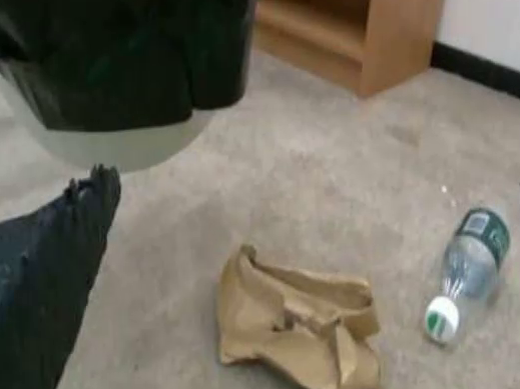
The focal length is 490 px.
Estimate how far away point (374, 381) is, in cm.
43.7
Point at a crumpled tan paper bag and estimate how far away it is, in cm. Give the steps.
Pixel: (296, 323)
Endpoints: (216, 303), (377, 351)
Span in pixels = √((377 - 216)² + (351 - 303)²) = 168 px
True span ≈ 15.8 cm
Distance = focal length × true span / span in pixels = 490 × 15.8 / 168 = 46.1 cm
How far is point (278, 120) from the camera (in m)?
0.88
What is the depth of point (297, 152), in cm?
79.5
